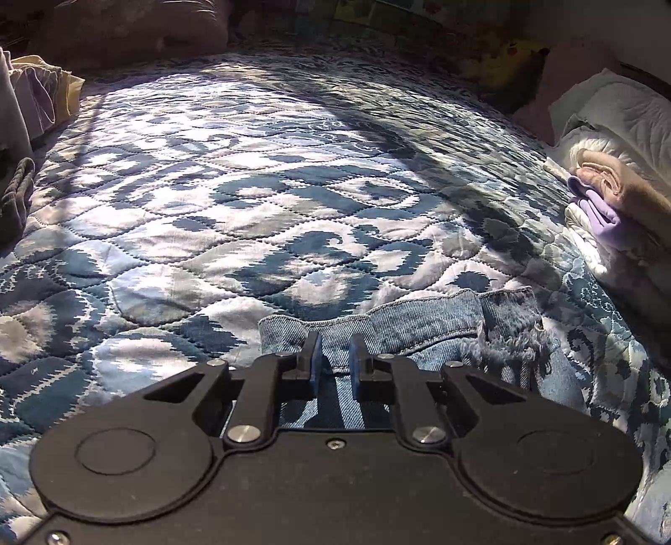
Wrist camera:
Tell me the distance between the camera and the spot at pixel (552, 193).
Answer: approximately 473 mm
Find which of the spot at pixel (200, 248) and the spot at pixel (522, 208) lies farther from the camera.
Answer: the spot at pixel (522, 208)
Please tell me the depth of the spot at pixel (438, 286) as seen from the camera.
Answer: approximately 222 mm
